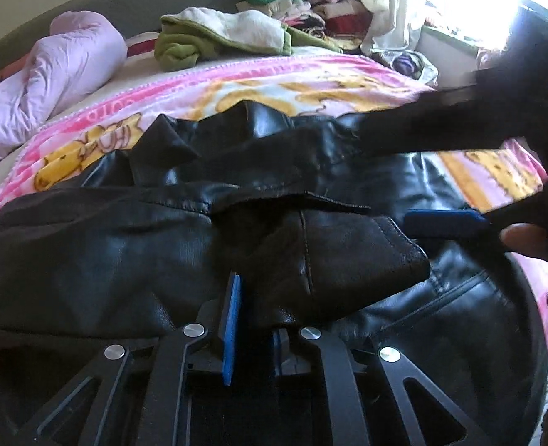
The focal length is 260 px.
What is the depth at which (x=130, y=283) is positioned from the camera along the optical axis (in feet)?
0.410

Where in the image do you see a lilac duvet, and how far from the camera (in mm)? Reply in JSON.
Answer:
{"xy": [56, 64], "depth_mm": 435}

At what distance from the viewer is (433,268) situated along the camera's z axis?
169 mm

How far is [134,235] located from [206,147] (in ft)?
0.470

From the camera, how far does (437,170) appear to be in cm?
23.1

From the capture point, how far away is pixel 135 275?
12.8 cm

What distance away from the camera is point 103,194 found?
0.583ft

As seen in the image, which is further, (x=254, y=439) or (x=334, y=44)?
(x=334, y=44)

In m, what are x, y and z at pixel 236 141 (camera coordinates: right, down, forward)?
(-0.038, -0.085, 0.256)

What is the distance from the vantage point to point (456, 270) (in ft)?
0.543

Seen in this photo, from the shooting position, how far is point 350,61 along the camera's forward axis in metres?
0.666

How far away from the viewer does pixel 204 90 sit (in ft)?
1.431

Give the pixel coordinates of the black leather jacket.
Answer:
(177, 239)

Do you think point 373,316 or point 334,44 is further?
point 334,44

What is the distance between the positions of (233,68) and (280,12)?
3.723ft

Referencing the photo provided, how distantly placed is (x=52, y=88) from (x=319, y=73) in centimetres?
75.2

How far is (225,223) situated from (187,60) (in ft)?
2.558

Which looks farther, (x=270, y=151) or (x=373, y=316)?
(x=270, y=151)

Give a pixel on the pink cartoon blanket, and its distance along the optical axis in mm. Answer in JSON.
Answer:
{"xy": [210, 89], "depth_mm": 439}

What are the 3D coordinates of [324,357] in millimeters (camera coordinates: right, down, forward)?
(16, 40, 68)
